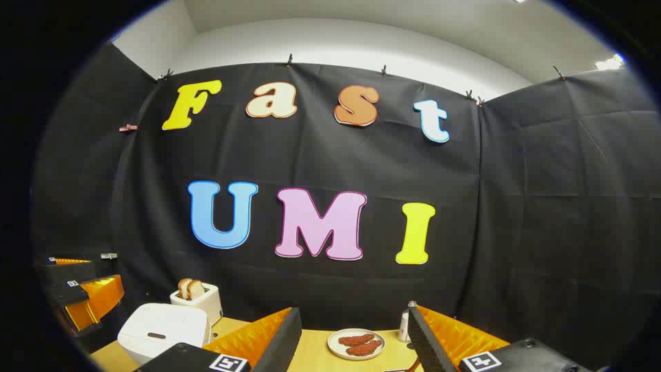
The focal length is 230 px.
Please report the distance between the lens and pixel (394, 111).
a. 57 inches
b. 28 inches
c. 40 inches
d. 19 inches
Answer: c
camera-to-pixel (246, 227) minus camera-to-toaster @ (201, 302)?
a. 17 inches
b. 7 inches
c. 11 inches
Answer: c
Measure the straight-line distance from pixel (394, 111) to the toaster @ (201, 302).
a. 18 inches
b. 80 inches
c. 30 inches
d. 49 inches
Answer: d
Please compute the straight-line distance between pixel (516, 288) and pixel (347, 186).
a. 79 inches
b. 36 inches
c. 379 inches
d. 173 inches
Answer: b
